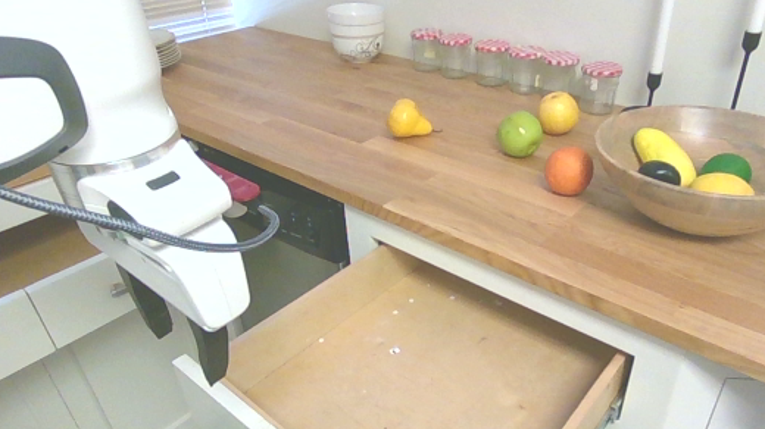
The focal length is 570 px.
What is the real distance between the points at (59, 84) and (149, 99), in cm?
6.5
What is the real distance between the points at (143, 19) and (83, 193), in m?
0.121
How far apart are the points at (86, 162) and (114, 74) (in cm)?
6.2
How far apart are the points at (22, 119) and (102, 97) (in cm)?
5.2
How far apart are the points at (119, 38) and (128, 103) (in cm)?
4.0
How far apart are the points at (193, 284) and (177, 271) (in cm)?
1.4
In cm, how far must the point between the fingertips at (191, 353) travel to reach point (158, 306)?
5.4
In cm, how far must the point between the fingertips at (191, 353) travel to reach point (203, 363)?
5.6
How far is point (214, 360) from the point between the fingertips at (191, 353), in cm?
5.9
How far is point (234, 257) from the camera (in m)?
0.410
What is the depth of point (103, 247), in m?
0.490
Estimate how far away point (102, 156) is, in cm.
37.2
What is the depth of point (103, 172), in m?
0.377
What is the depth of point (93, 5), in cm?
33.4
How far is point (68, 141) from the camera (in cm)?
33.4
